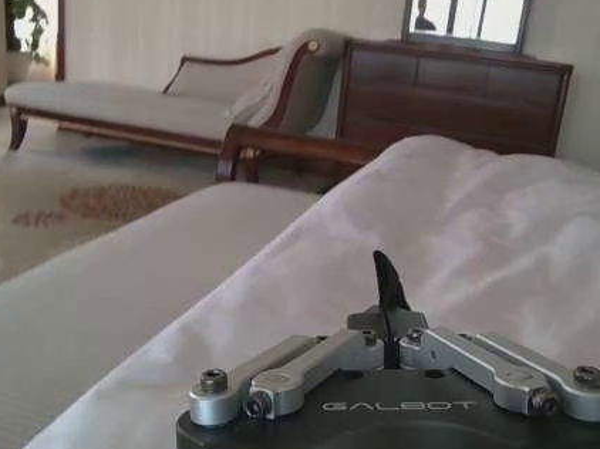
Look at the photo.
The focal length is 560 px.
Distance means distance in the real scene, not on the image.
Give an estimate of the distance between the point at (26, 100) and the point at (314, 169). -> 1.69 m
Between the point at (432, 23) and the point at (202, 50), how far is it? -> 1.50 m
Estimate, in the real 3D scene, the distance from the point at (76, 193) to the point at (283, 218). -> 1.78 m
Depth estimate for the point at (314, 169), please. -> 3.48 m
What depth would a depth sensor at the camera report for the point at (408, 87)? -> 2.86 m
